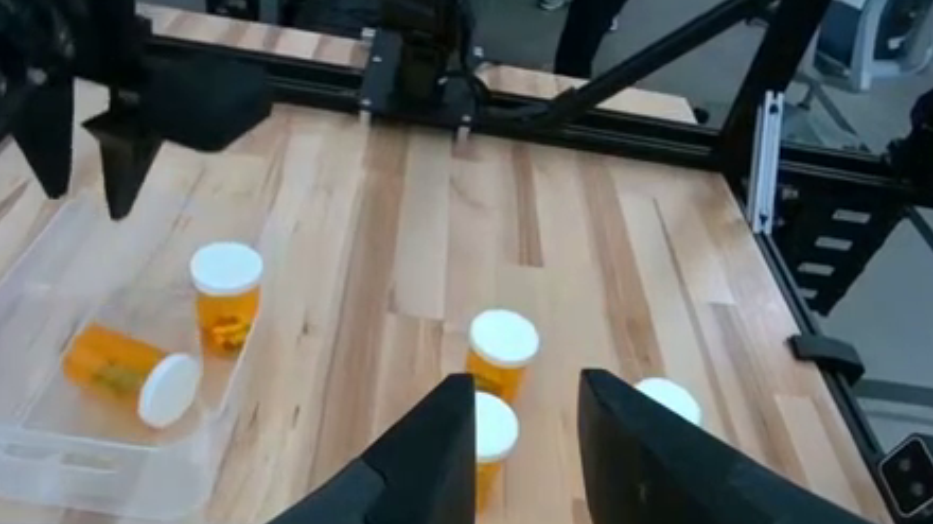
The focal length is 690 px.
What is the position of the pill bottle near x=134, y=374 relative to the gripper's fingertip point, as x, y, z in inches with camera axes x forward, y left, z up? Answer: [11.9, 8.4, -1.4]
